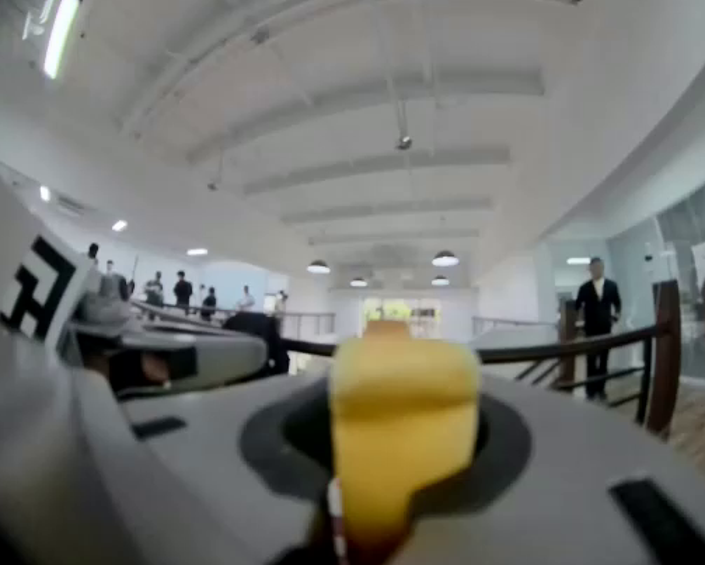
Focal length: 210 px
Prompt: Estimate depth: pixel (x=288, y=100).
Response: Roughly 2.12 m.

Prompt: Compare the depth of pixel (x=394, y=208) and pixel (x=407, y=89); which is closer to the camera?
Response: Pixel (x=407, y=89) is nearer.

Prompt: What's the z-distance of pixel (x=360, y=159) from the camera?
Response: I'd say 3.27 m.

